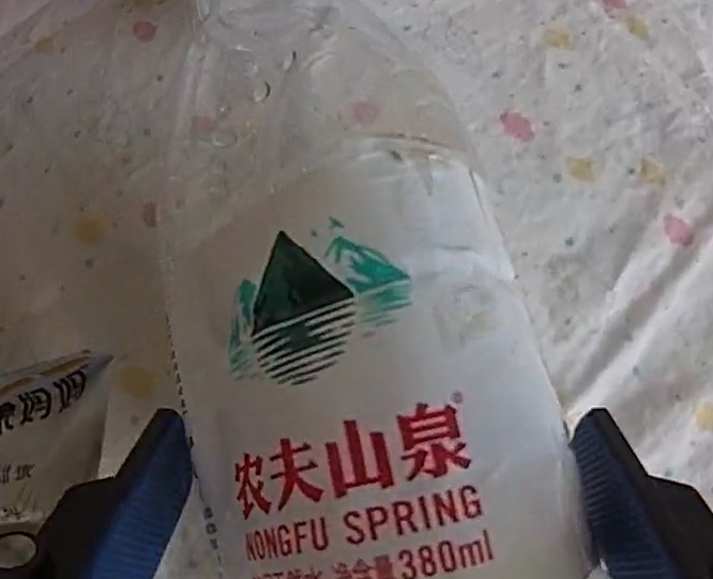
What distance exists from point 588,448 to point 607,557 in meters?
0.019

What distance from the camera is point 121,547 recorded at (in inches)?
3.33

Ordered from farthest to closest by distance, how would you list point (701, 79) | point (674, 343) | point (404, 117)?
point (701, 79), point (674, 343), point (404, 117)

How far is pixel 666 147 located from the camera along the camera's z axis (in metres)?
0.162

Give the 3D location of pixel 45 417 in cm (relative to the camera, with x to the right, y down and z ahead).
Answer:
(-6.1, 2.6, 11.7)

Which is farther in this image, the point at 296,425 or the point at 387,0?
the point at 387,0

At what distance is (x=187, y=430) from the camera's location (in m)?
0.113

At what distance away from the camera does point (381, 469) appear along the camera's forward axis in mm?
90

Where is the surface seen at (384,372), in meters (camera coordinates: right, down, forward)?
(0.004, 0.012, 0.093)

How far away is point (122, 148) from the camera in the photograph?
6.62 inches

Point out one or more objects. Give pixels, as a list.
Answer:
- empty water bottle (357, 411)

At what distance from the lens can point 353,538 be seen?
0.089 meters

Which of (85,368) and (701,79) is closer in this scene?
(85,368)

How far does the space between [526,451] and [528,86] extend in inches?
4.39

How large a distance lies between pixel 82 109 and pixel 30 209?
3.2cm

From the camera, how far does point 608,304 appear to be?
15.0cm

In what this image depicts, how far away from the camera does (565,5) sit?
17.6cm
